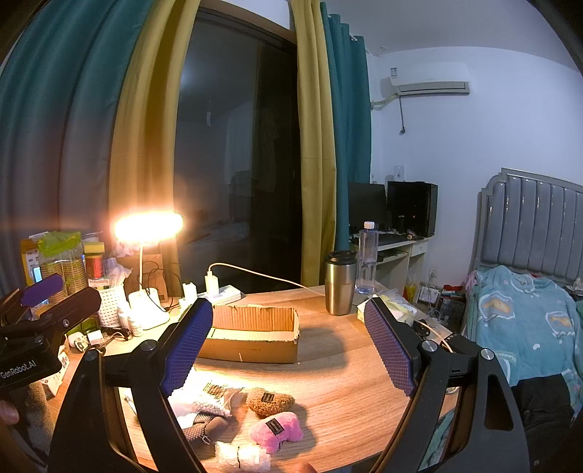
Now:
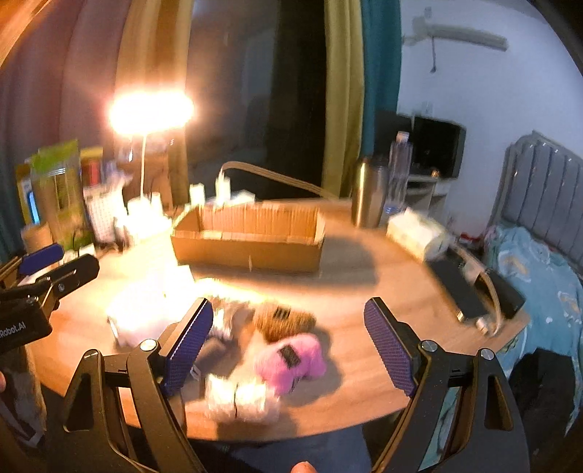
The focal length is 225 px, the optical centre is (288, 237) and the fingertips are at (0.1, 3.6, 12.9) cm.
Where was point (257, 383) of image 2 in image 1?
[253, 445]
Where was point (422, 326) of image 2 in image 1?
[385, 396]
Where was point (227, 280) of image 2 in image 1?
[223, 371]
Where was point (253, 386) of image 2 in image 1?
[250, 447]
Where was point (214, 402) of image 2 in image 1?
[223, 458]
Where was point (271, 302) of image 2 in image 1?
[259, 389]
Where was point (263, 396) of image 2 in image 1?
[258, 453]
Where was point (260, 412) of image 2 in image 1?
[256, 464]
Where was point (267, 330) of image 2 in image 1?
[258, 409]
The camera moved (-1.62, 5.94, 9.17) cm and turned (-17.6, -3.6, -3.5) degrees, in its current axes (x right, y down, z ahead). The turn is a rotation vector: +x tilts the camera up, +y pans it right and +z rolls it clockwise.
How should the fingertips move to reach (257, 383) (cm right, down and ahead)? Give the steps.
Match in image 1: (253, 445)
Lens distortion: too large to triangulate
Estimated depth ≈ 20.2 cm
Right of the camera ≈ -3.2 cm
Down from the camera ≈ 15.5 cm
From the fingertips = (right, down, depth) − fingertips = (-3.2, 15.5, 20.2) − (0.1, 3.6, 12.9) = (-3.3, 11.9, 7.3) cm
If I closed now, would that point be between the fingertips? no
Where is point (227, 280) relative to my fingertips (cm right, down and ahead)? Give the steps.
Match in image 1: (223, 371)
Lens distortion: too large to triangulate
Estimated depth ≈ 35.2 cm
Right of the camera ≈ -9.9 cm
Down from the camera ≈ 6.9 cm
From the fingertips = (right, down, depth) − fingertips = (-9.9, 6.9, 35.2) − (0.1, 3.6, 12.9) = (-10.0, 3.3, 22.3) cm
If I closed now, would that point be between the fingertips? no
